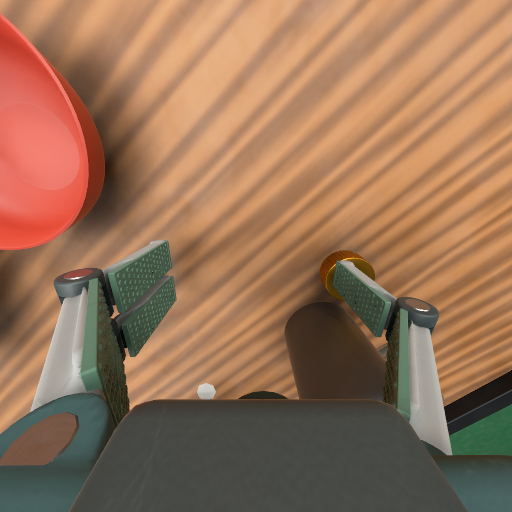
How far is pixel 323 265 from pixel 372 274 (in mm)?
44

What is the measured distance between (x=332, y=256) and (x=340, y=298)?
42 millimetres

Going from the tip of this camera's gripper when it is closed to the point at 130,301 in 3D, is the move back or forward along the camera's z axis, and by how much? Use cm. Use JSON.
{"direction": "back", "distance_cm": 5.6}

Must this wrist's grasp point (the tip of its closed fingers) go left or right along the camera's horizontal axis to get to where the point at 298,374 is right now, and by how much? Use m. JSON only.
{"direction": "right", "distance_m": 0.038}

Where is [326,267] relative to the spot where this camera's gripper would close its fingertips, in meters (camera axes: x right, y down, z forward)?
(0.070, -0.007, 0.013)

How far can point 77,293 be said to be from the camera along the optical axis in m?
0.096

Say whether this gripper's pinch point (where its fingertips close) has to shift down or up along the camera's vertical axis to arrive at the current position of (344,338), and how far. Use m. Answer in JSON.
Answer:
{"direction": "down", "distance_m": 0.051}

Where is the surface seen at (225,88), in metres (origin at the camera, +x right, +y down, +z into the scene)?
(-0.023, -0.128, 0.149)

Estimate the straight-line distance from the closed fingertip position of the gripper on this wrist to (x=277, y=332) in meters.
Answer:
0.096

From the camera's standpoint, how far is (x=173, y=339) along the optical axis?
0.749 ft

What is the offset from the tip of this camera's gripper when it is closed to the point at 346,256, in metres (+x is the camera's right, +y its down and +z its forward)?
(0.085, -0.017, 0.005)

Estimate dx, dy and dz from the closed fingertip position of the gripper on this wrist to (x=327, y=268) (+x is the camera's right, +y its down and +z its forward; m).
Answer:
(0.069, -0.006, 0.010)

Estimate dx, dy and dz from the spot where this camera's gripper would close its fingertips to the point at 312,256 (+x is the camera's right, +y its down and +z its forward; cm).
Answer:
(5.9, -1.7, 2.4)

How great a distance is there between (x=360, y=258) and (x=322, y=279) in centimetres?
3.9

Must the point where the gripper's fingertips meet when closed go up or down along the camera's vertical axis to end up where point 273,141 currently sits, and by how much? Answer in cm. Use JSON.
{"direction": "up", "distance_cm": 11.3}

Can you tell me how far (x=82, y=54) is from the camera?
0.455ft

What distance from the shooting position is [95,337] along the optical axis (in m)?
0.062

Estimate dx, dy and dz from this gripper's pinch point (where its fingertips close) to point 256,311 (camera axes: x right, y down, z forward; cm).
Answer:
(0.2, 4.5, 4.5)

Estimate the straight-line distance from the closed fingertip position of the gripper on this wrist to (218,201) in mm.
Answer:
75

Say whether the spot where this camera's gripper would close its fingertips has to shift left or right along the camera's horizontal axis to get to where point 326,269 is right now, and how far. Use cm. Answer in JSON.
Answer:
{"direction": "right", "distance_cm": 7.0}
